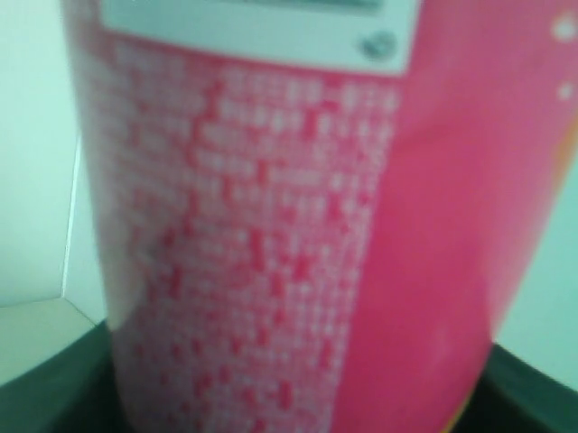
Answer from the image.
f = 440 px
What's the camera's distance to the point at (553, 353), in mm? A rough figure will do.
271 millimetres
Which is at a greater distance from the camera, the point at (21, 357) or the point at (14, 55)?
the point at (14, 55)
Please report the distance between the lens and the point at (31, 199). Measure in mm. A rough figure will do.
623 millimetres
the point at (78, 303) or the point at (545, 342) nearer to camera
the point at (545, 342)
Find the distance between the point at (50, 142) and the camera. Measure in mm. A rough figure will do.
628 millimetres
